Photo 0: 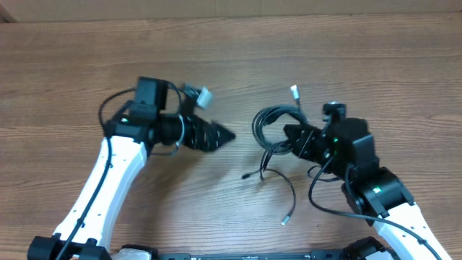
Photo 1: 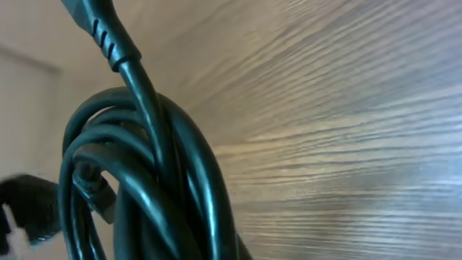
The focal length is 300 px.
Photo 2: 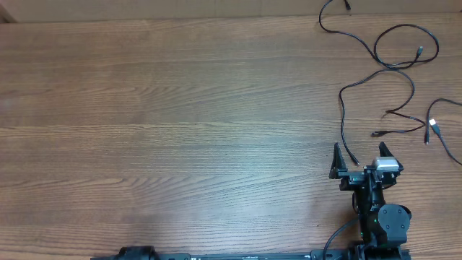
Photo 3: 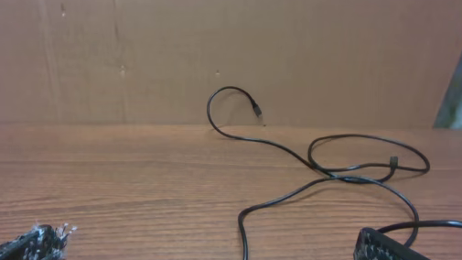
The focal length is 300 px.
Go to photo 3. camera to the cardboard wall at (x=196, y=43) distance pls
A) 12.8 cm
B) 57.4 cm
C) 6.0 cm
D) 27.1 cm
B
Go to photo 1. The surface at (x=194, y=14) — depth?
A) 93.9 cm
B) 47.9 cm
B
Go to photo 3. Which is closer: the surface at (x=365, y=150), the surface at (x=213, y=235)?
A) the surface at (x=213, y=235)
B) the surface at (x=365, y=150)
A
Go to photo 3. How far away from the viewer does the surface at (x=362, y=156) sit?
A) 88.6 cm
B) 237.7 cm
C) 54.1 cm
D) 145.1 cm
C
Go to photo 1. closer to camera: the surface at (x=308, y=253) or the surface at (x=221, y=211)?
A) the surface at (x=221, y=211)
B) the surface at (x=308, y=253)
A
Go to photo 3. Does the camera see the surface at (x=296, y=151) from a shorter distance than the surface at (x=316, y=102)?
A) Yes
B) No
A
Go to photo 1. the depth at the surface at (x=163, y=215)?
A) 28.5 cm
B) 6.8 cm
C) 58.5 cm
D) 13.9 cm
B
